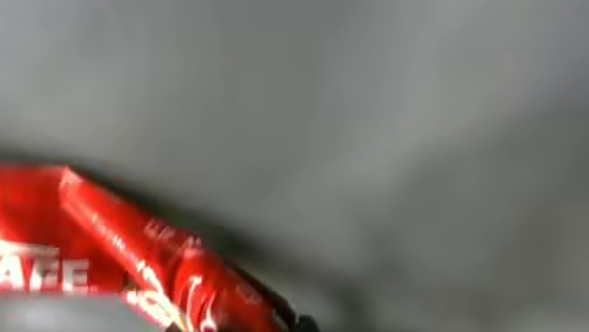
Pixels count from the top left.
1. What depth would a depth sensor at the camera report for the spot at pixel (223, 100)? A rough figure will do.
83 millimetres.
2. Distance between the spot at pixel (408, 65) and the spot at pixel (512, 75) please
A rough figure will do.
17 millimetres.
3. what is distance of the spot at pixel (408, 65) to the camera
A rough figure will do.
80 millimetres.
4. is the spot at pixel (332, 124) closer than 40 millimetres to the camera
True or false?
False.
